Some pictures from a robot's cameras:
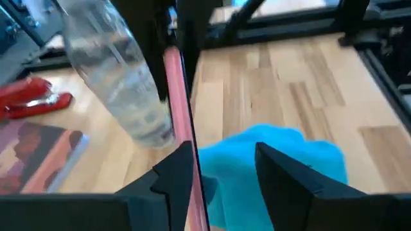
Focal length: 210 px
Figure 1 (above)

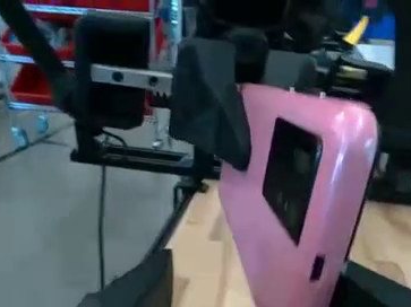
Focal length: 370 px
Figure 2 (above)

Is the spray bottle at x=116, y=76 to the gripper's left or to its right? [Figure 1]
Left

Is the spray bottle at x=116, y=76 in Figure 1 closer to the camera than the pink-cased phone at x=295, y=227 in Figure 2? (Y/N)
N

